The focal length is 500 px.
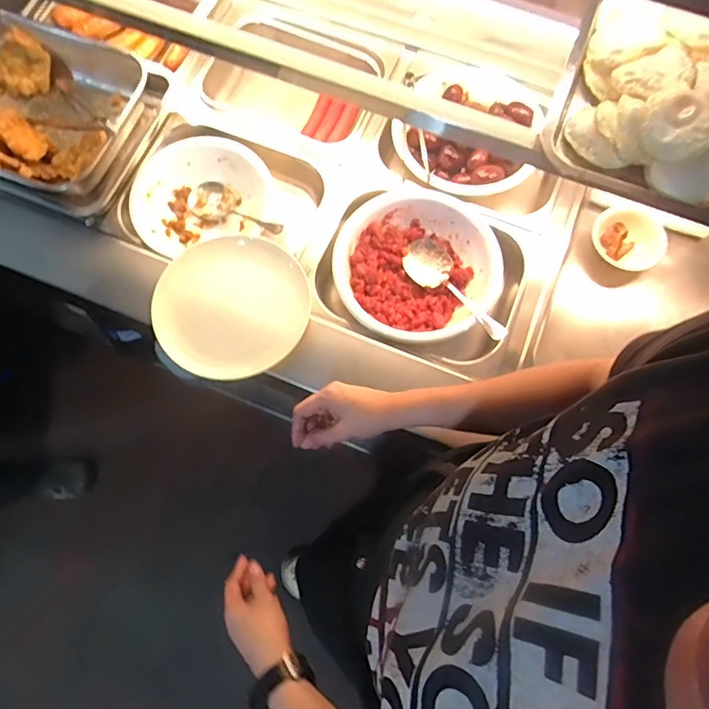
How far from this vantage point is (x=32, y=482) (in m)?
1.40

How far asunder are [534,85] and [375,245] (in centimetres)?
40.4

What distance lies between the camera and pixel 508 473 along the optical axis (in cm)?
32.3

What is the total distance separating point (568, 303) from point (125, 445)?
1.25 metres

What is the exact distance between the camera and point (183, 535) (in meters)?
1.50

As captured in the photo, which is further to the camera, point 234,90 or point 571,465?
point 234,90

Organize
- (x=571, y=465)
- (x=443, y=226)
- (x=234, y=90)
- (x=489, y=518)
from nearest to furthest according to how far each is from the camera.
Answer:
1. (x=571, y=465)
2. (x=489, y=518)
3. (x=443, y=226)
4. (x=234, y=90)

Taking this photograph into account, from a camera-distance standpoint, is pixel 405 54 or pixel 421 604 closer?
pixel 421 604

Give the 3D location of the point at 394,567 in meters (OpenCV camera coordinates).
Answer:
(0.033, 0.178, 0.415)

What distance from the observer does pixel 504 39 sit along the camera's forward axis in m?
0.83

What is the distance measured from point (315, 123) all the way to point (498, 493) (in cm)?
79.8

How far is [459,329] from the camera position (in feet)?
2.47

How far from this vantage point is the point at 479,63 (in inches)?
33.40

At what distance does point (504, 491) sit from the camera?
32.0 centimetres

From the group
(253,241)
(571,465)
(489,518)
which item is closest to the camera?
(571,465)

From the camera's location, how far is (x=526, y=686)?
25.0 centimetres

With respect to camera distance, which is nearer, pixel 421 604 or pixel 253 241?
pixel 421 604

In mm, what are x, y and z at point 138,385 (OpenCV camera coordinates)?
(-618, 88, 1417)

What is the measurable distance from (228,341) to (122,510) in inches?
40.40

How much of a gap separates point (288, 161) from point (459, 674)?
760mm

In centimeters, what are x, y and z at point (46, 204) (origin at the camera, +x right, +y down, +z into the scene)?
(-47.2, -23.0, 76.0)

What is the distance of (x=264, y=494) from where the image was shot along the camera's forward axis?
149.6 centimetres

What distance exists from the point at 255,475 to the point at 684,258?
3.947 ft
